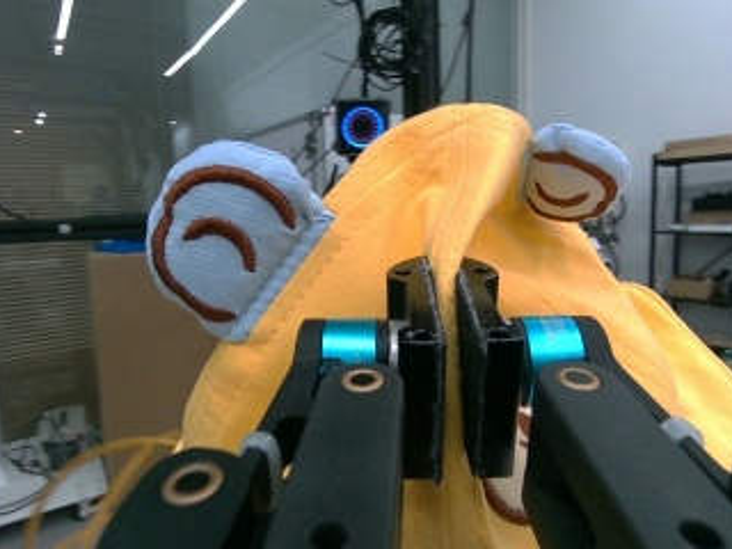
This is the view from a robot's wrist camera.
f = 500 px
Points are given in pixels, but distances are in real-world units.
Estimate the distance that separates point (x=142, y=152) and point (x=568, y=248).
2.52 m
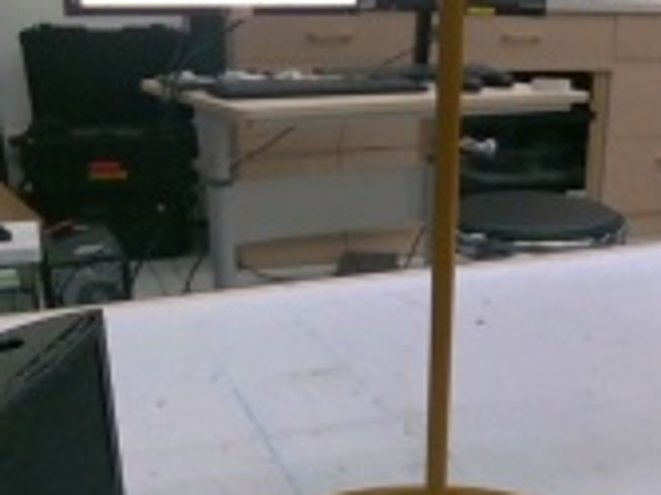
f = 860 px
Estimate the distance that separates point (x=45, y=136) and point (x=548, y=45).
1.70 m
